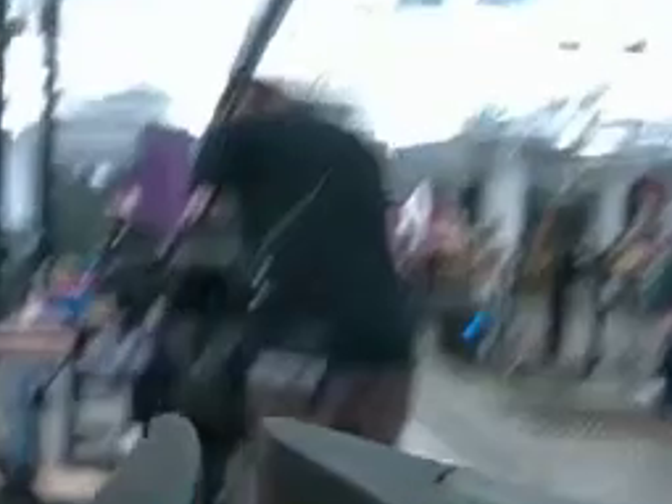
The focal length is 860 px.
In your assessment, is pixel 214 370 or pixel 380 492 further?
pixel 214 370

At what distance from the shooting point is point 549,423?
15.758 ft

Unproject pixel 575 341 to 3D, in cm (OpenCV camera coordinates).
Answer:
(131.5, 51.7, 523.5)

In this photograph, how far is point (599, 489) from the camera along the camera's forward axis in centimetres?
382.5

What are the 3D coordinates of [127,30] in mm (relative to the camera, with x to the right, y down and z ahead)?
(-968, -1029, 4003)

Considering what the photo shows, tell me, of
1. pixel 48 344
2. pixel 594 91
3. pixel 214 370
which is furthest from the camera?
pixel 594 91

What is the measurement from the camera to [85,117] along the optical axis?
3948 millimetres

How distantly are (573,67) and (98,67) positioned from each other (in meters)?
2.611

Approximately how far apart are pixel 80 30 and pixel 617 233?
3084mm

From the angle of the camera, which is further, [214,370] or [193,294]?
[193,294]

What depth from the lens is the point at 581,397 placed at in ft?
17.369

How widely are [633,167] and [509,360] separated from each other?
124.7cm

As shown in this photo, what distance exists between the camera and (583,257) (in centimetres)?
522.6

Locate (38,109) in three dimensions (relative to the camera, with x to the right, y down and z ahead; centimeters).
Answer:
(-135.3, -65.6, 383.9)

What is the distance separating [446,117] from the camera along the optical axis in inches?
207.09

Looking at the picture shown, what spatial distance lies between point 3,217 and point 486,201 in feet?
9.472

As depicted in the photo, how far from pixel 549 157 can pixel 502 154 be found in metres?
0.250

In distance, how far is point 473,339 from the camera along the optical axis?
5.397 m

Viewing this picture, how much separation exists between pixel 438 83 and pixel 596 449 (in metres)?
2.191

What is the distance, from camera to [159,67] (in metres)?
4.056

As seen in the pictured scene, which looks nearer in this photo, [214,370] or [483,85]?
[214,370]

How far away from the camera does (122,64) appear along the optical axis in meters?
4.015

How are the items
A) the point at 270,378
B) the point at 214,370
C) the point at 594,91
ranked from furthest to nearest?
the point at 594,91 > the point at 270,378 > the point at 214,370
